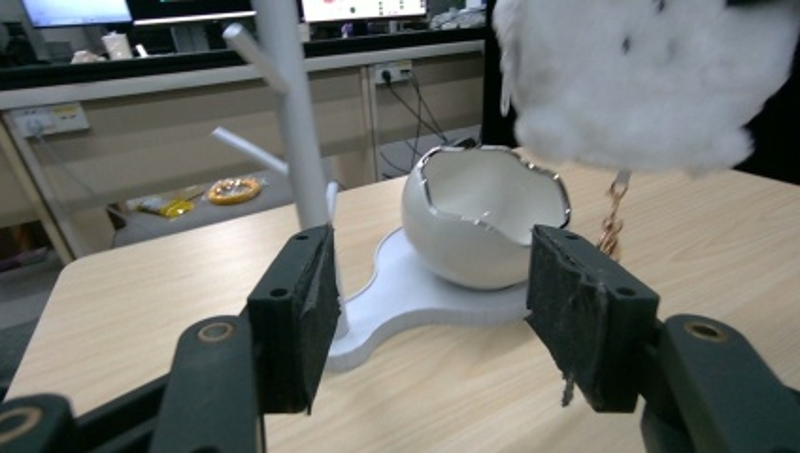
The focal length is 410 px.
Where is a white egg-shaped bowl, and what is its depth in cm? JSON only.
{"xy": [478, 193], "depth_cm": 37.1}
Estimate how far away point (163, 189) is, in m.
1.478
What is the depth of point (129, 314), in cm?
35.8
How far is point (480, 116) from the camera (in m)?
1.929
